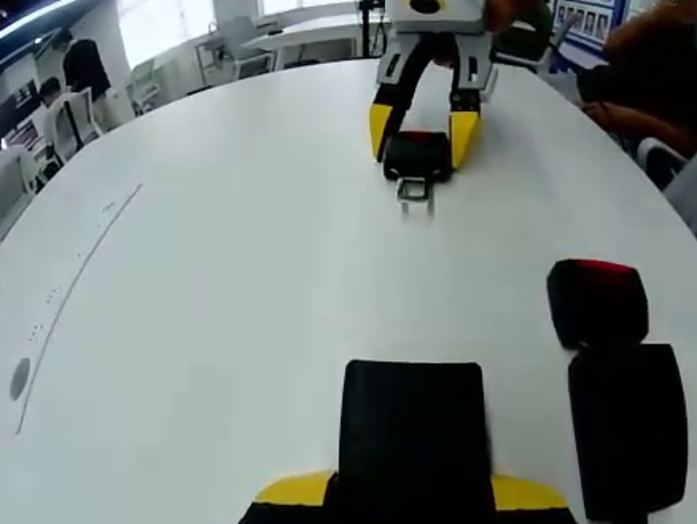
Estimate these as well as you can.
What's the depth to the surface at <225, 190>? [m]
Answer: 0.284 m
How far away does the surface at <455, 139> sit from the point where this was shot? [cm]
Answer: 23.8 cm
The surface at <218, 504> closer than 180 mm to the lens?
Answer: yes
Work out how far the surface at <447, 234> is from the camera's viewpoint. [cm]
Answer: 20.2 cm
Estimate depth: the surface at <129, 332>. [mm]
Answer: 190 mm
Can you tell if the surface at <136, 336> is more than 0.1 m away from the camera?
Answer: yes
